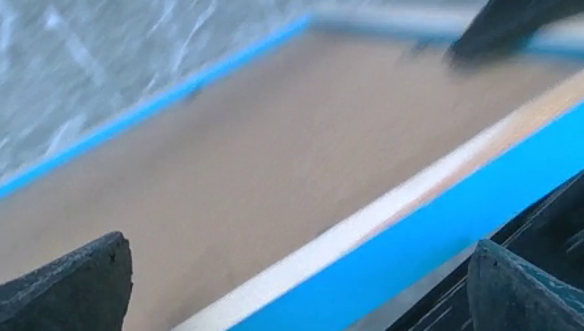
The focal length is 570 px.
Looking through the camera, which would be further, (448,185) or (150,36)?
(150,36)

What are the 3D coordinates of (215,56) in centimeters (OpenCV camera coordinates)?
(-7.5, -10.8, 57.2)

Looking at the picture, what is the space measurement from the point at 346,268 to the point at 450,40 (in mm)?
163

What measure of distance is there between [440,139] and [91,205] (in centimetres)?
18.5

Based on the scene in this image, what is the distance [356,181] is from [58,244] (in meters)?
0.15

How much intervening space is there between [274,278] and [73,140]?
1.358ft

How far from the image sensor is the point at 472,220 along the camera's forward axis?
0.500 feet

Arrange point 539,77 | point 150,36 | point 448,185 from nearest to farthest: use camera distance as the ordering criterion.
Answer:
point 448,185 < point 539,77 < point 150,36

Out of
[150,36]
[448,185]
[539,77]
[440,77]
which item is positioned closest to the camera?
[448,185]

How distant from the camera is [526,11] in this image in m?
0.21

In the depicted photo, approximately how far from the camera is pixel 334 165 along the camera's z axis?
21.8 centimetres

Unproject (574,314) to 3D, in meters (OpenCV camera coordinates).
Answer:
(0.046, 0.024, 0.090)

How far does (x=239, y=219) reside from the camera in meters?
0.21

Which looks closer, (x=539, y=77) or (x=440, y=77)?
(x=539, y=77)

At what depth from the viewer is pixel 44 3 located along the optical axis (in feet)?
1.86

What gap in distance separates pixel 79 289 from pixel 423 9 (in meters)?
0.60

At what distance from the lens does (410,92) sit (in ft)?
0.80

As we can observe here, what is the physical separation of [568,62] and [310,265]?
12.8cm

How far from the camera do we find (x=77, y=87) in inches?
20.91

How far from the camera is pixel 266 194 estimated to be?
219 mm

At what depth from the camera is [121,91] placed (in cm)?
53.7

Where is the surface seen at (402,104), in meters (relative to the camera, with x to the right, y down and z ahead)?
(0.046, -0.025, 0.236)
